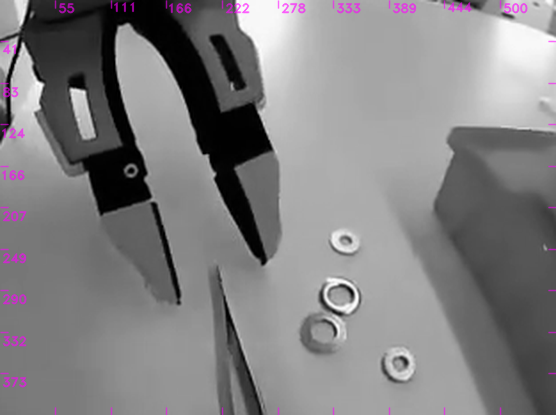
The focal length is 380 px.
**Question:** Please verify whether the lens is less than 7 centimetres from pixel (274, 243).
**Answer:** no

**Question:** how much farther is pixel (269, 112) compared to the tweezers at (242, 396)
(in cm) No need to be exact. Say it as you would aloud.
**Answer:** fourteen centimetres

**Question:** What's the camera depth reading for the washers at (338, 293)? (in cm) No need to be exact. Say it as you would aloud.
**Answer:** seventeen centimetres

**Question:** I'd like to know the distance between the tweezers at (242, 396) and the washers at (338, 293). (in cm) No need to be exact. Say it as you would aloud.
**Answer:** six centimetres

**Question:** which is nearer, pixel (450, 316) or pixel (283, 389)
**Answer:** pixel (283, 389)

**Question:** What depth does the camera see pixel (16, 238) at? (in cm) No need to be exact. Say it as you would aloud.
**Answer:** eighteen centimetres

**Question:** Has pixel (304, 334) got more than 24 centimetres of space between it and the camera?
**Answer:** no

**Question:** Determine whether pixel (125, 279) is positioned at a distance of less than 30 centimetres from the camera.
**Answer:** yes

